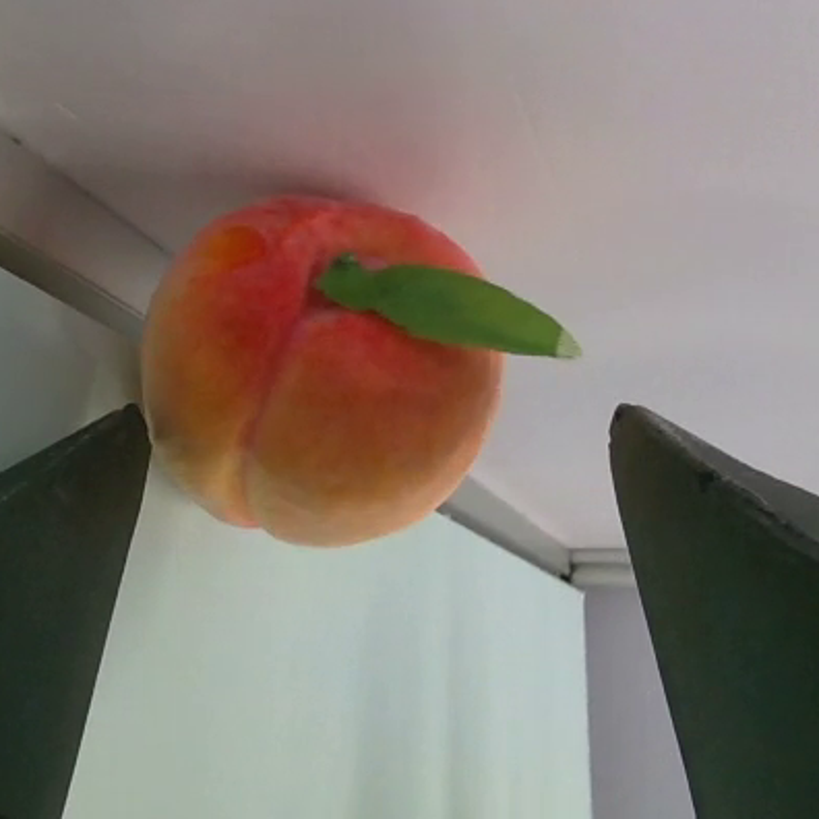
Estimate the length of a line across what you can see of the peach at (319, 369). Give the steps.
Real size ≈ 6.7 cm
Endpoints: (147, 326), (492, 413)
Apparent size = √((492 - 147)² + (413 - 326)²) = 356 px
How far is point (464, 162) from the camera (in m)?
0.17
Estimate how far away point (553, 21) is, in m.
0.13
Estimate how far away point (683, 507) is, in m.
0.11
